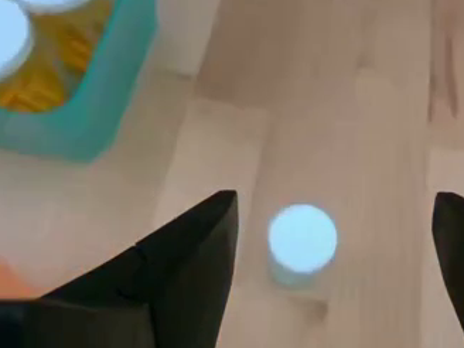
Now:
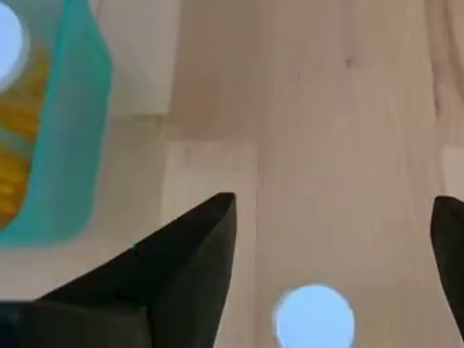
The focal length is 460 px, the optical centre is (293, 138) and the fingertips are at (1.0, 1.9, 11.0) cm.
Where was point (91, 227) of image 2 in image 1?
[107, 157]
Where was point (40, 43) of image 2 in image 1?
out of view
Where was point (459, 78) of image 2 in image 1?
[452, 95]
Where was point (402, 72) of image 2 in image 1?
[404, 82]
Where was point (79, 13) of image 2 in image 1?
out of view
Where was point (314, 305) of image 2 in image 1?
[305, 221]
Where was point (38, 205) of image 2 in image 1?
[70, 122]
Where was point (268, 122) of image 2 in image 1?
[282, 97]
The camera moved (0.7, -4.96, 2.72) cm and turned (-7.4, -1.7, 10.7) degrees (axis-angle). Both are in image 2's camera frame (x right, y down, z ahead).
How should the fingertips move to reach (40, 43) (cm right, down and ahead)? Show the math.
Same point in image 1: out of view, so can't triangulate
Depth ≈ 18.9 cm
Right of the camera = (x − centre x) × depth / focal length = (40 − 293) × 18.9 / 460 = -10.4 cm
Down from the camera = (y − centre y) × depth / focal length = (43 − 138) × 18.9 / 460 = -3.9 cm
Offset = (right, down, depth) − fingertips = (-10.4, -3.9, 18.9) − (1.0, 1.9, 11.0) = (-11.4, -5.8, 7.9) cm
Would the fingertips close on that exact spot? no
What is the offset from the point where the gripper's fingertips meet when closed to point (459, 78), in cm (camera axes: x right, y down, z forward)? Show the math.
Same point in image 1: (452, 95)
Lens distortion: small
Corrected for the turn = (452, 95) rotated by (7.4, 1.7, -10.7) degrees = (455, 2)
Shift in y = 2 − 78 = -76 px
Pixels from centre = 2 − 138 = -136 px
Depth = (focal length × move down − pixels from centre × move ahead) / shift = (460 × (-4.96) − (-136) × 2.72) / (-76) = (-2281.6 − (-369.92)) / (-76) = -1911.68 / (-76) = 25.2 cm
Right of the camera = (x − centre x) × depth / focal length = (459 − 293) × 25.2 / 460 = 9.1 cm
Down from the camera = (y − centre y) × depth / focal length = (78 − 138) × 25.2 / 460 = -3.3 cm
Offset = (right, down, depth) − fingertips = (9.1, -3.3, 25.2) − (1.0, 1.9, 11.0) = (8.1, -5.2, 14.2) cm
Would the fingertips close on that exact spot? no
